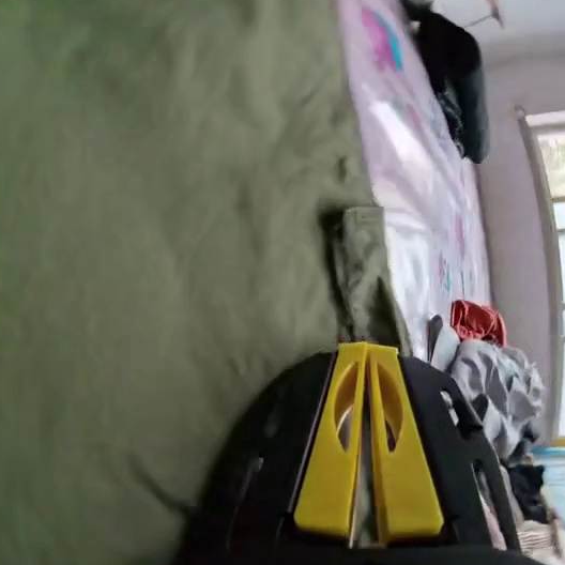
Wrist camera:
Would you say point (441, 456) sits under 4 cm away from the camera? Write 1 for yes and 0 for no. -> 0
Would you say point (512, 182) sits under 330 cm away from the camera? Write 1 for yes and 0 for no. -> 1
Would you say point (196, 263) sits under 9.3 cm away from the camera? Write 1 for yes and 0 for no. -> 0
